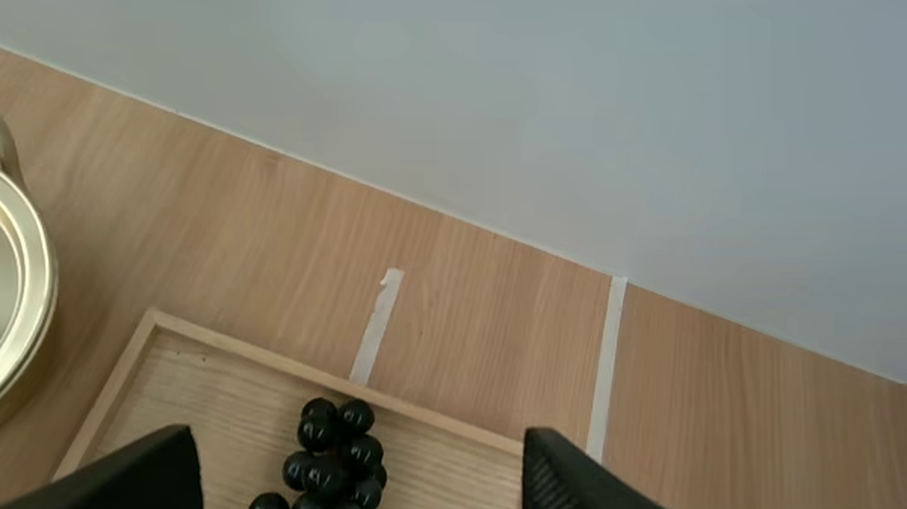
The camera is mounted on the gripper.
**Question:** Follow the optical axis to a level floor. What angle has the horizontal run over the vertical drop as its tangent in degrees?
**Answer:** 30 deg

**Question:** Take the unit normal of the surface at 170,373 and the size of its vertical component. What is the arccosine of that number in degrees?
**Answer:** 0 deg

